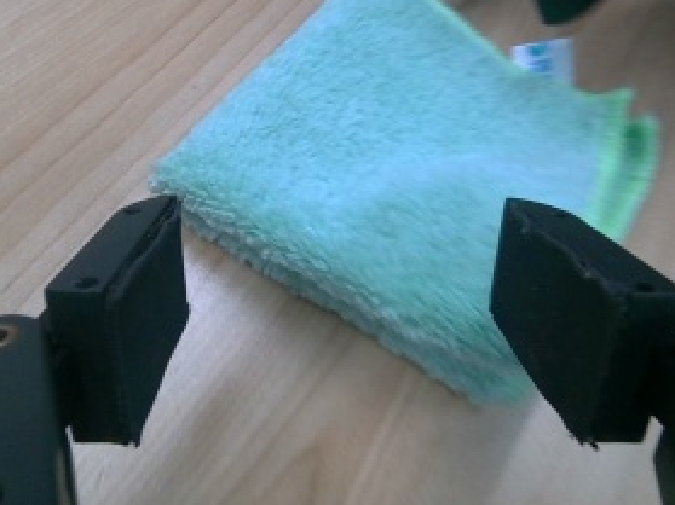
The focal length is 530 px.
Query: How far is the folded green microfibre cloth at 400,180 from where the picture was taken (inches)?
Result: ~6.6 in
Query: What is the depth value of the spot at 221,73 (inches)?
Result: ~7.6 in
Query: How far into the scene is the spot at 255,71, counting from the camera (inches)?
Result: ~7.0 in
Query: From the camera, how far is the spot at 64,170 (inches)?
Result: ~6.5 in
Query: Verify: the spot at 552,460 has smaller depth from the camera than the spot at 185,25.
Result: yes
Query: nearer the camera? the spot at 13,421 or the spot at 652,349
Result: the spot at 13,421
